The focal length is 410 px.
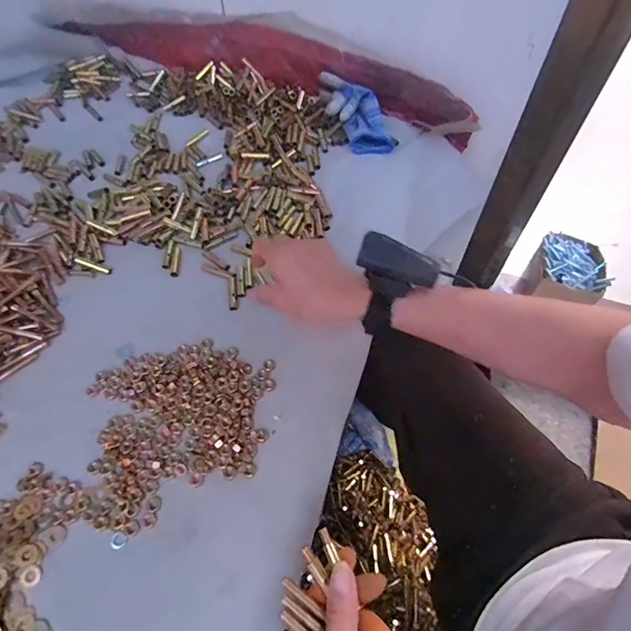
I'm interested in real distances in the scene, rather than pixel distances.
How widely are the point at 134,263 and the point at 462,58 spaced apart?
0.573 metres

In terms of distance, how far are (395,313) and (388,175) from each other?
0.346 m

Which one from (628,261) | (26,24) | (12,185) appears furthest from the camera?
(628,261)

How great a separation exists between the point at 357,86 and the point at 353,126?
6.4 cm

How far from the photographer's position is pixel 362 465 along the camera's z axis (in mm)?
853

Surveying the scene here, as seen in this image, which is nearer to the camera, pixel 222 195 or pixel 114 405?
pixel 114 405

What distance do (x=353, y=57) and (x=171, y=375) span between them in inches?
21.23

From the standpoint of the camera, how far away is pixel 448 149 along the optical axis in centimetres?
69.9

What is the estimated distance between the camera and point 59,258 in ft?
1.767

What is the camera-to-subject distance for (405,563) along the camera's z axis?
66.0cm

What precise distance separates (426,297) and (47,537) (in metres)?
0.406

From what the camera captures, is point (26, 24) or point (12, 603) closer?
point (12, 603)

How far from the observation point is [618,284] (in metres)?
1.131

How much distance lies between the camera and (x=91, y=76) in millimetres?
798

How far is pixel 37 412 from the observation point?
1.443ft

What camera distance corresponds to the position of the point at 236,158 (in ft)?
2.100

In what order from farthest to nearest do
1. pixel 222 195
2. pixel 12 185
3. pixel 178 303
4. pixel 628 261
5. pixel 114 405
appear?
pixel 628 261 > pixel 12 185 > pixel 222 195 > pixel 178 303 > pixel 114 405

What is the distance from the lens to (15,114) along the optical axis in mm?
733

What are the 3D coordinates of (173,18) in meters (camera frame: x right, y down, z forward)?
(-0.248, -0.518, 0.712)

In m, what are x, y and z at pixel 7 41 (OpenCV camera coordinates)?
(-0.572, -0.509, 0.757)

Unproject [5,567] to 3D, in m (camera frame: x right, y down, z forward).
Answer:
(-0.270, 0.220, 0.356)

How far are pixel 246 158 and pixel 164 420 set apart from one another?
42.1 centimetres
